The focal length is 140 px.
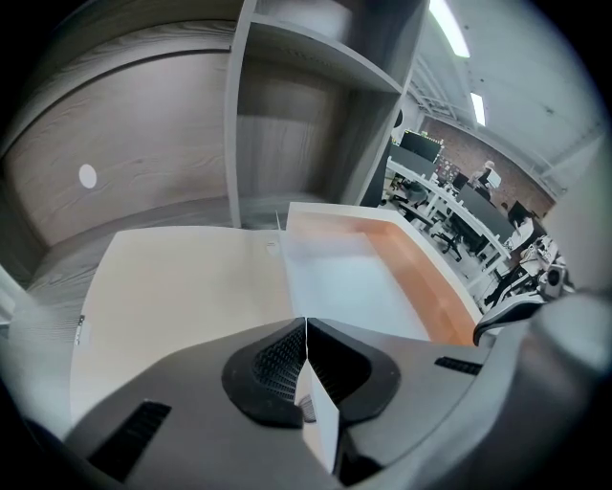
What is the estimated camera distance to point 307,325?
0.102 m

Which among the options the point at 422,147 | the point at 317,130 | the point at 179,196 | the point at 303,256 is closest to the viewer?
the point at 303,256

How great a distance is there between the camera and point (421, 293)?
0.662 ft

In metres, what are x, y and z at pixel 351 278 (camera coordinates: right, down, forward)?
(0.068, 0.047, 0.203)

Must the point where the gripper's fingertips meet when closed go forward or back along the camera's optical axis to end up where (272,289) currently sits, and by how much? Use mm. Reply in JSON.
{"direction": "forward", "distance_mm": 57}

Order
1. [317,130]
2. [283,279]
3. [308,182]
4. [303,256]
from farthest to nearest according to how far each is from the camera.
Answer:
1. [308,182]
2. [317,130]
3. [303,256]
4. [283,279]

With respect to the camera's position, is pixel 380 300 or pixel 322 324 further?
pixel 380 300

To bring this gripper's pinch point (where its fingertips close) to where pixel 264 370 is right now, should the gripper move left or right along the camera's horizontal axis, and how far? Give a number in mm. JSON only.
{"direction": "left", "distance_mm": 27}

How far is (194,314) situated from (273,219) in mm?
191

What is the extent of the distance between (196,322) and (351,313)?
176 millimetres

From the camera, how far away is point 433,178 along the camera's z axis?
58.87 inches

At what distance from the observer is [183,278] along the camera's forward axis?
13.9cm

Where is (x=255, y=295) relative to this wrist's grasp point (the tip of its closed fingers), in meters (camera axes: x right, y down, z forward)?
(-0.064, 0.002, 0.047)

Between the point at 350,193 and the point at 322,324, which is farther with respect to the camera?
the point at 350,193

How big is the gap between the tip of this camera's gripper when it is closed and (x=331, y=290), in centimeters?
7.9

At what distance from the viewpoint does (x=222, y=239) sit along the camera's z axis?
0.631 ft

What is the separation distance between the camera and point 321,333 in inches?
3.46

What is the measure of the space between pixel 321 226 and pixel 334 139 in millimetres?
232

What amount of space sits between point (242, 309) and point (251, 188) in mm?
265

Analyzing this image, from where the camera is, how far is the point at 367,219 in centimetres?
23.3

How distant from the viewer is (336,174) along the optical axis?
1.116 ft

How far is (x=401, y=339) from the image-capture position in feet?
0.202

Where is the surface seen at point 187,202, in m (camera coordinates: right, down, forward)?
(-0.245, -0.093, 0.249)

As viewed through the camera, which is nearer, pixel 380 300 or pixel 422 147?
pixel 380 300

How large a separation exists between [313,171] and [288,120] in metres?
0.139

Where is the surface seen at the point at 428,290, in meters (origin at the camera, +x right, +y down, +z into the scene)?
(0.220, 0.078, 0.204)

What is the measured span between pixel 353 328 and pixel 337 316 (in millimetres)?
79
